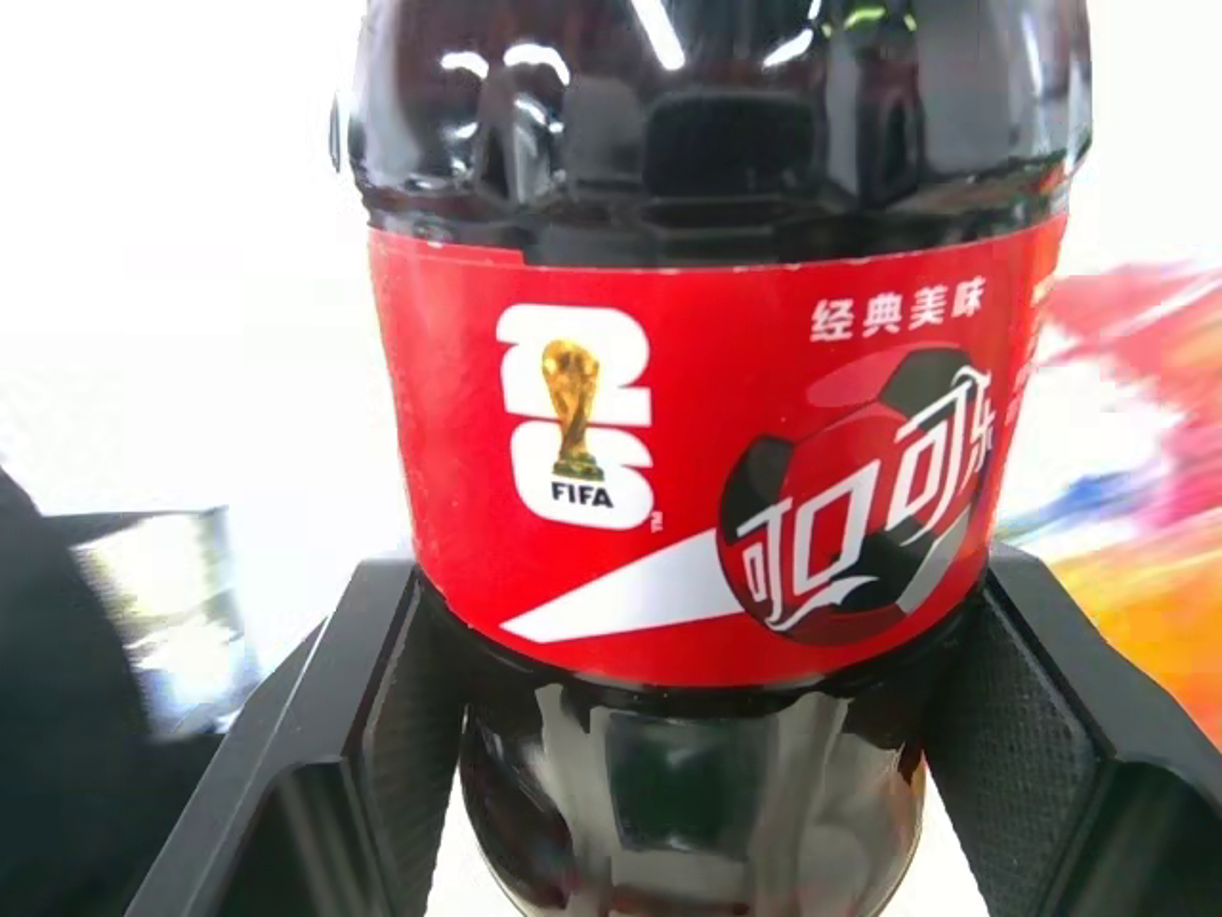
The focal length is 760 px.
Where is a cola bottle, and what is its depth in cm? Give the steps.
Pixel: (701, 654)
Endpoints: (405, 458), (1003, 458)
Size in the image = 1003 - 405 = 598 px
Real size ≈ 5.1 cm
Depth = focal length * real size / size in the image = 760 * 5.1 / 598 = 6.5 cm
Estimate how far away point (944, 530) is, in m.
0.063
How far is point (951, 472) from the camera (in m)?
0.060
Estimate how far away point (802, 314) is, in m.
0.052
